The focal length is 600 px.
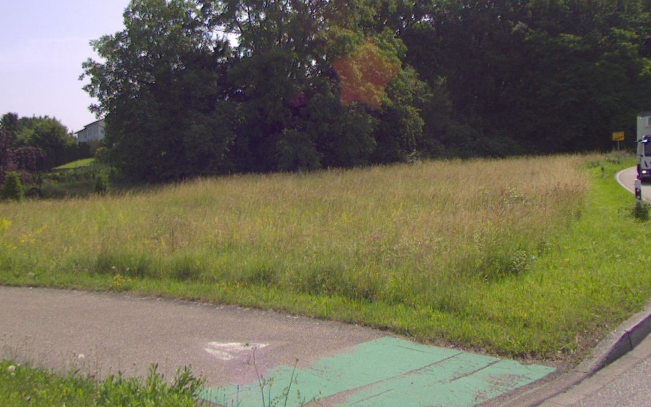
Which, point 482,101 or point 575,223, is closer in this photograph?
point 575,223

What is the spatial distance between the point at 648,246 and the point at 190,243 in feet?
23.7

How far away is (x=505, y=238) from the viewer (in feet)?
28.5

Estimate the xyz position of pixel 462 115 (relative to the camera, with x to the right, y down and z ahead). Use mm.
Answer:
(15366, -9668, 69441)

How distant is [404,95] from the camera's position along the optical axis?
5909 centimetres

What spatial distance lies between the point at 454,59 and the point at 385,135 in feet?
61.5

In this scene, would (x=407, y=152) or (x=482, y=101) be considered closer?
(x=407, y=152)

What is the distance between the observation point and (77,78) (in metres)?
49.0

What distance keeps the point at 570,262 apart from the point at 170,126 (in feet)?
137

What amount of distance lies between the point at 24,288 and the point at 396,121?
51.8 meters

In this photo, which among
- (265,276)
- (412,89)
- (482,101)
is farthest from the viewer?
(482,101)

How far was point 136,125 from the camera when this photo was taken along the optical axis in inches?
1850

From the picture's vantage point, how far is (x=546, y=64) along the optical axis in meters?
70.9

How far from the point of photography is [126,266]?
29.6 ft

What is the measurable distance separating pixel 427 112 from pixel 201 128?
2844cm

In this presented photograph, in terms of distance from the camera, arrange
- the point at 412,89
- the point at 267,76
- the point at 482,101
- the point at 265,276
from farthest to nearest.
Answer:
the point at 482,101
the point at 412,89
the point at 267,76
the point at 265,276

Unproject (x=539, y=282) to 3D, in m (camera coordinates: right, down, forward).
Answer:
(2.56, 0.91, 7.57)

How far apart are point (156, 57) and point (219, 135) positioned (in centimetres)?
1008

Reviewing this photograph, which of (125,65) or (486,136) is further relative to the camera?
(486,136)

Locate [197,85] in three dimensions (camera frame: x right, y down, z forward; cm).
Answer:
(-1014, -894, 4586)

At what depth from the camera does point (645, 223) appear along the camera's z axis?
13.8m

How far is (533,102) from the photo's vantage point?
226ft

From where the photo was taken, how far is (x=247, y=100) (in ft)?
155
